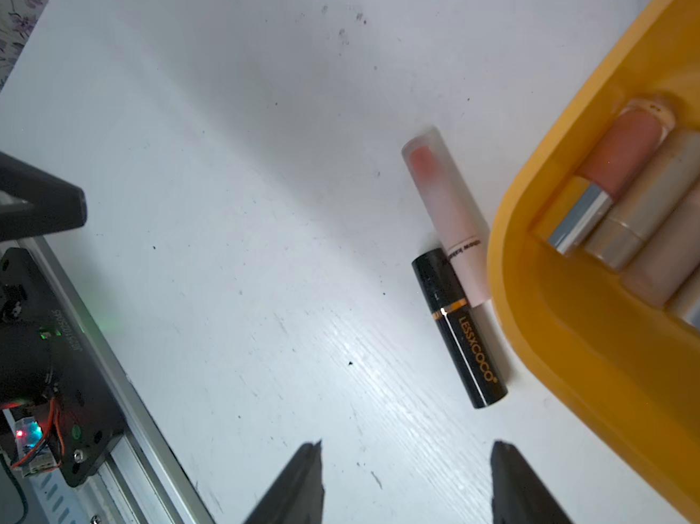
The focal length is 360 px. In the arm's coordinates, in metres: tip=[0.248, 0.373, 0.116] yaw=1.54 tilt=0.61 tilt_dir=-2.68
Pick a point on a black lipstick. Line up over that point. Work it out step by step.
Black lipstick: pixel (457, 326)
Going straight down, the gripper lands at: (459, 378)
Error right in the image ≈ -0.001 m
Error up in the image ≈ 0.025 m
Image right, in the arm's axes = (cos(yaw), sin(yaw)) = (cos(1.54), sin(1.54)) = (0.031, 1.000)
Image up, in the arm's axes = (-sin(yaw), cos(yaw)) = (-1.000, 0.031)
Move = error right × image right + error up × image up = -0.001 × (0.031, 1.000) + 0.025 × (-1.000, 0.031) = (-0.025, 0.000) m
Target = tip + move = (0.248, 0.373) + (-0.025, 0.000) = (0.223, 0.373) m
Length of the move = √((-0.025)² + 0.000²) = 0.025 m
Lined up already (within 0.02 m)? 0.025 ≥ 0.02, so no
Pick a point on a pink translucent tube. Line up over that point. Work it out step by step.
Pink translucent tube: pixel (448, 214)
Going straight down, the gripper lands at: (459, 378)
Error right in the image ≈ -0.005 m
Error up in the image ≈ 0.080 m
Image right, in the arm's axes = (cos(yaw), sin(yaw)) = (cos(1.54), sin(1.54)) = (0.031, 1.000)
Image up, in the arm's axes = (-sin(yaw), cos(yaw)) = (-1.000, 0.031)
Move = error right × image right + error up × image up = -0.005 × (0.031, 1.000) + 0.080 × (-1.000, 0.031) = (-0.080, -0.003) m
Target = tip + move = (0.248, 0.373) + (-0.080, -0.003) = (0.168, 0.370) m
Length of the move = √((-0.080)² + (-0.003)²) = 0.080 m
Lined up already (within 0.02 m)? 0.080 ≥ 0.02, so no
